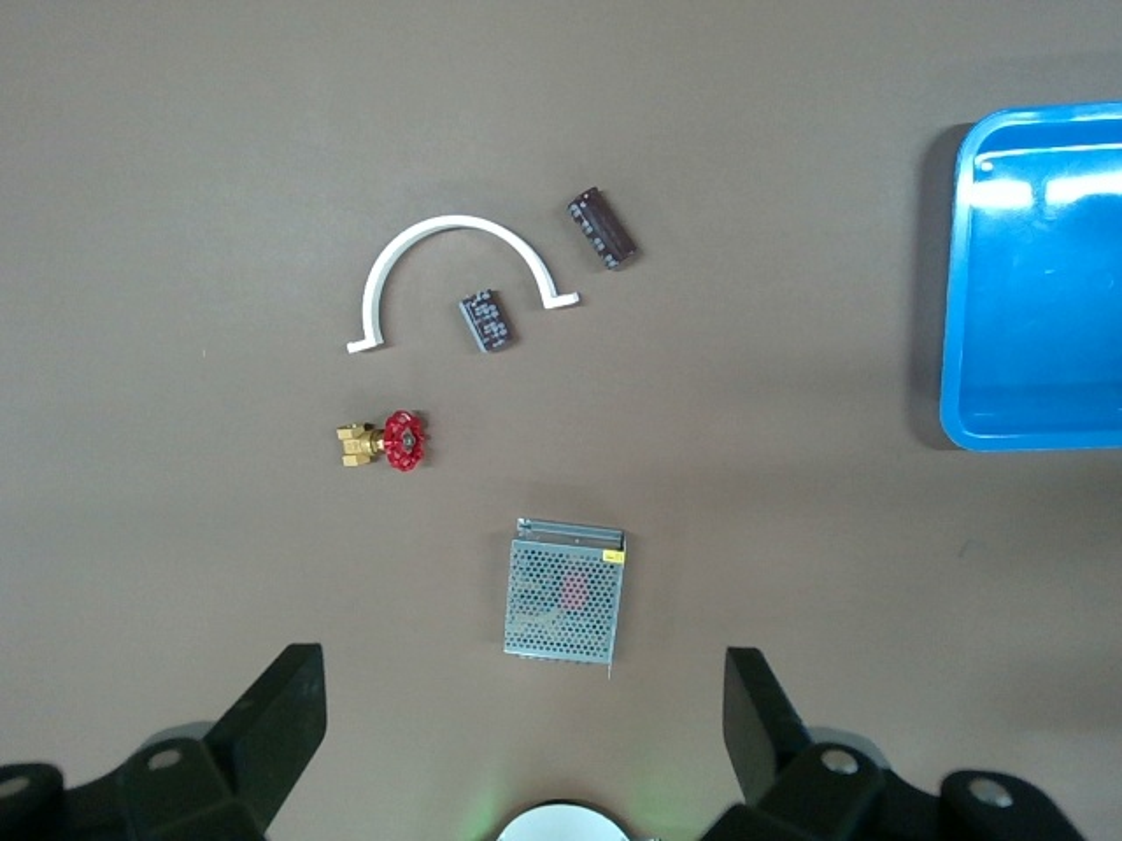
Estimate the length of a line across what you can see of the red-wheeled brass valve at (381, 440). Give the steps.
Real size ≈ 7.2 cm
Opposite edges: (340, 440), (423, 440)
Size in the image = 423 - 340 = 83 px
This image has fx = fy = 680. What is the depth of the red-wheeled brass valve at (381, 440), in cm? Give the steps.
Depth = focal length · real size / size in the image = 680 · 7.2 / 83 = 59.0 cm
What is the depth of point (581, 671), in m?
0.651
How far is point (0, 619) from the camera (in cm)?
67.4
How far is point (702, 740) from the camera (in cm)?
65.8
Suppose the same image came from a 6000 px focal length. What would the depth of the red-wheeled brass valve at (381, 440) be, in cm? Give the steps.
Depth = focal length · real size / size in the image = 6000 · 7.2 / 83 = 520.5 cm
